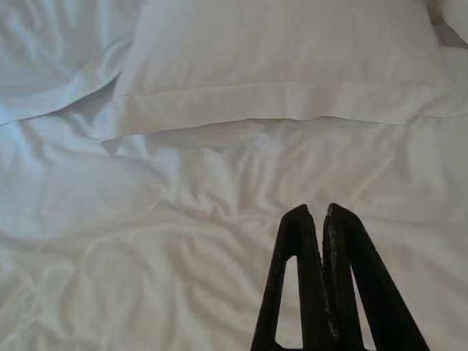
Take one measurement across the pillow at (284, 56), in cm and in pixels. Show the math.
Actual span ~ 42.0 cm
Edges: (125, 65), (454, 48)
Span in pixels = sqrt((454 - 125)**2 + (65 - 48)**2) = 329 px
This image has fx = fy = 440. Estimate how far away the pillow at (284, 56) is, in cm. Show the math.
Distance from the camera = focal length * actual span / span in pixels = 440 * 42.0 / 329 = 56.2 cm
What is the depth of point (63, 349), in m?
0.463
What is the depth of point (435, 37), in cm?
55.8
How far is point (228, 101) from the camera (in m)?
0.543
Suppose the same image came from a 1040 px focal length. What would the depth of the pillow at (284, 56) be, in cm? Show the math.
Distance from the camera = focal length * actual span / span in pixels = 1040 * 42.0 / 329 = 132.8 cm
